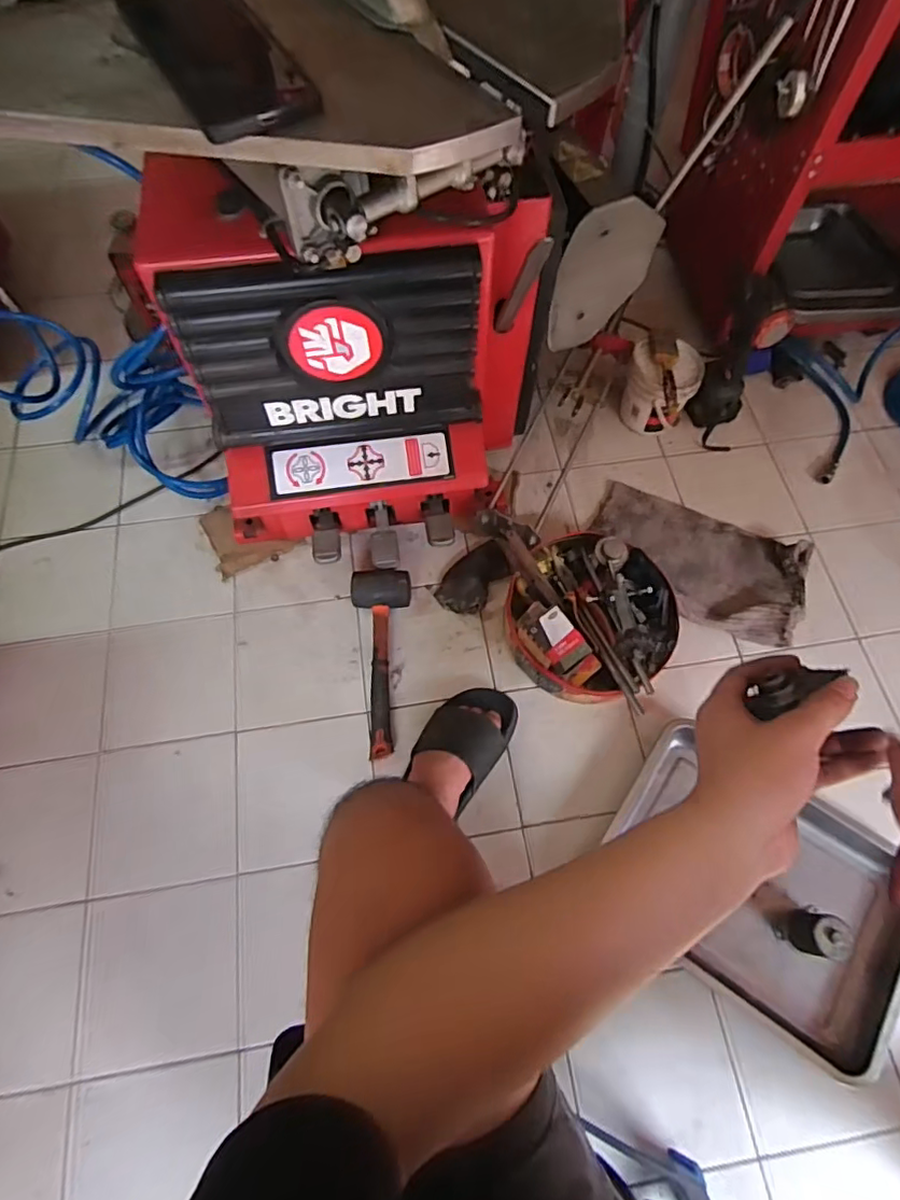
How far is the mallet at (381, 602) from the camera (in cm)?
92.2
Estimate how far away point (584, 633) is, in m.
0.861
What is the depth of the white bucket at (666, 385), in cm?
107.5
